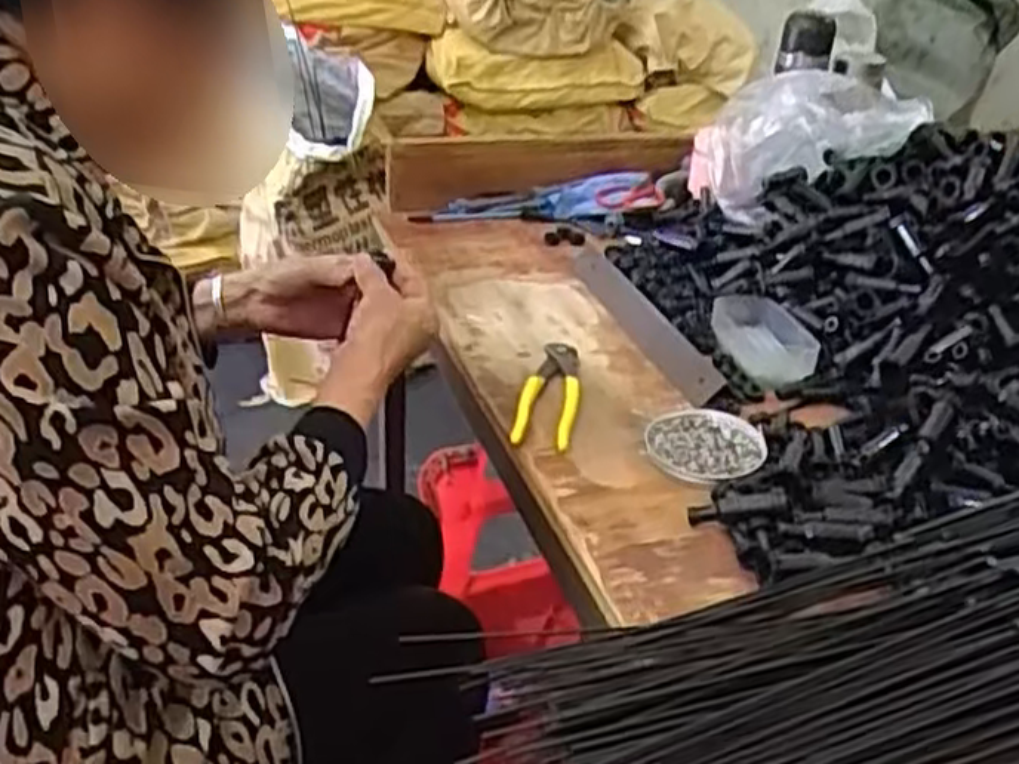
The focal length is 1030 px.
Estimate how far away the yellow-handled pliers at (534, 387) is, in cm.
86.2
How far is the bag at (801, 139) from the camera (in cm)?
112.4
